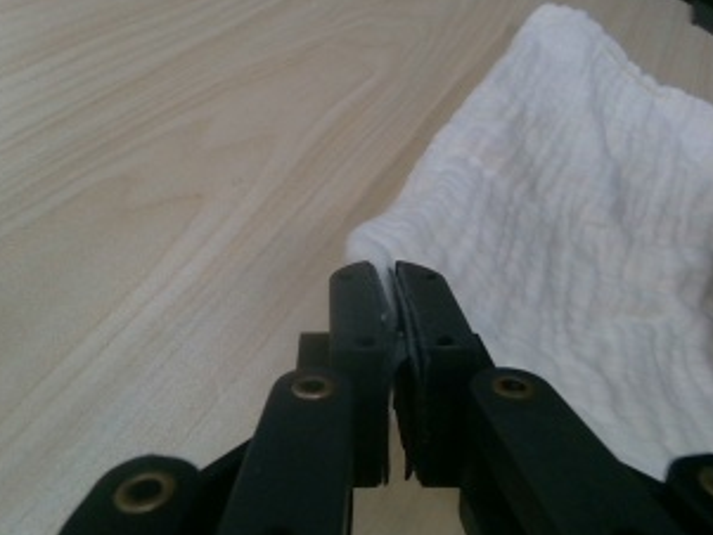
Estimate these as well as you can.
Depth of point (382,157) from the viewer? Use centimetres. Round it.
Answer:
About 21 cm
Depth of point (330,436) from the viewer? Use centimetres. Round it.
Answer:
About 6 cm
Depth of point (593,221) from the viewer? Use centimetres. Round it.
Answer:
About 21 cm
